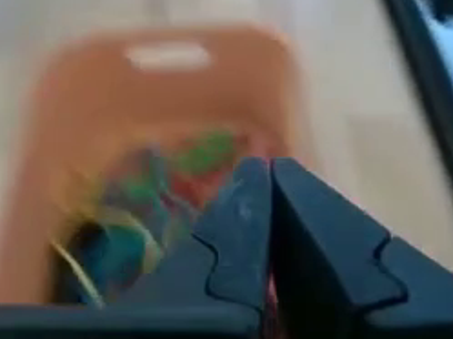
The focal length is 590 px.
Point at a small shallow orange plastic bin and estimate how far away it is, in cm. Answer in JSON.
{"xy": [142, 86], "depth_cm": 36.8}
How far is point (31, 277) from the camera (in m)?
0.278
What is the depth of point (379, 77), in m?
0.408
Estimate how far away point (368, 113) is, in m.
0.385
